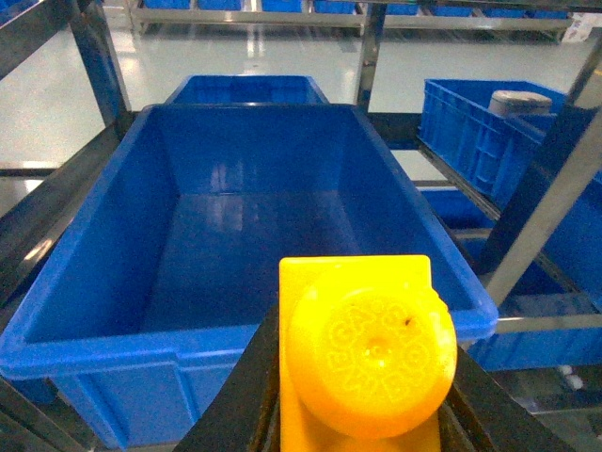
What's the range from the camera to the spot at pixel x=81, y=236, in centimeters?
About 34.6 cm.
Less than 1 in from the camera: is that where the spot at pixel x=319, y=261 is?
No.
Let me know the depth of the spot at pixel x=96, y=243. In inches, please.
About 14.7 in.
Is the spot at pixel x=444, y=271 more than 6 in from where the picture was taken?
Yes.
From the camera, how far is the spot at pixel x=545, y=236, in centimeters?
About 40.8 cm.
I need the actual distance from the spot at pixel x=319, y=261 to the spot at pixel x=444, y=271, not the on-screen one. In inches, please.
About 11.6 in.
